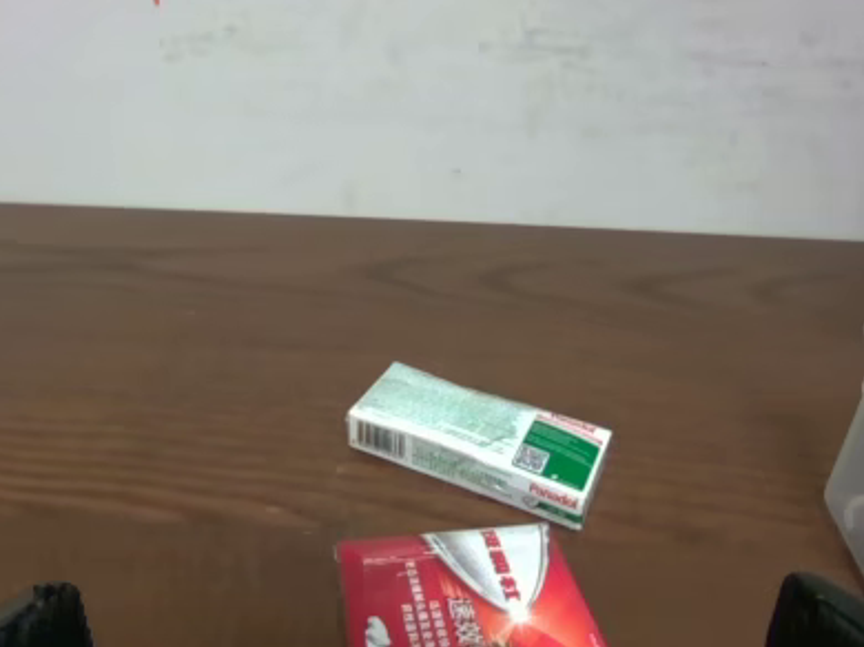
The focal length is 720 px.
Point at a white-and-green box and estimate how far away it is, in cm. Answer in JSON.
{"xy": [488, 444], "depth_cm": 33.2}
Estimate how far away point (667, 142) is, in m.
0.563
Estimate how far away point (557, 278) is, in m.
0.535
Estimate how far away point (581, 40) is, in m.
0.522
